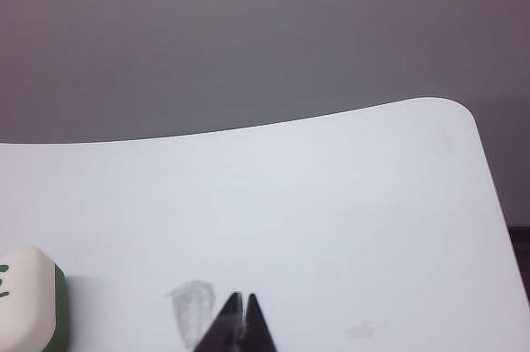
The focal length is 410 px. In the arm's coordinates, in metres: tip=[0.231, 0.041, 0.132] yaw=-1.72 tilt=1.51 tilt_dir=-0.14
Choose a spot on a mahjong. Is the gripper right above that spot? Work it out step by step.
Mahjong: pixel (24, 304)
Where the gripper would land: below the image
Error right in the image: about -0.218 m
Error up in the image: about 0.116 m
Image right, in the arm's axes = (cos(yaw), sin(yaw)) = (cos(-1.72), sin(-1.72)) = (-0.149, -0.989)
Image up, in the arm's axes = (-sin(yaw), cos(yaw)) = (0.989, -0.149)
Move = error right * image right + error up * image up = -0.218 * (-0.149, -0.989) + 0.116 * (0.989, -0.149) = (0.147, 0.198) m
Target = tip + move = (0.231, 0.041) + (0.147, 0.198) = (0.378, 0.239) m
Distance to move = sqrt(0.147^2 + 0.198^2) = 0.247 m
Lined up (within 0.02 m)? 0.247 >= 0.02, so no
